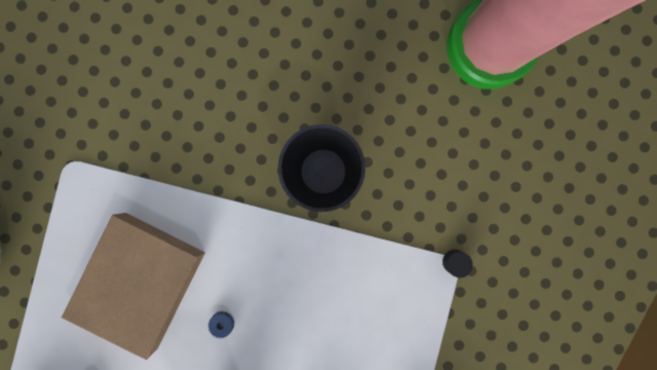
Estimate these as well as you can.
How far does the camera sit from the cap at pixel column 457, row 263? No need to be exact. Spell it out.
Seventeen inches
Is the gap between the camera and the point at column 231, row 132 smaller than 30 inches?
Yes
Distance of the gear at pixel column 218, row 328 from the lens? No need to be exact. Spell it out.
Seventeen inches
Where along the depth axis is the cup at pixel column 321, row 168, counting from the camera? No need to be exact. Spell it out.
Seventeen inches
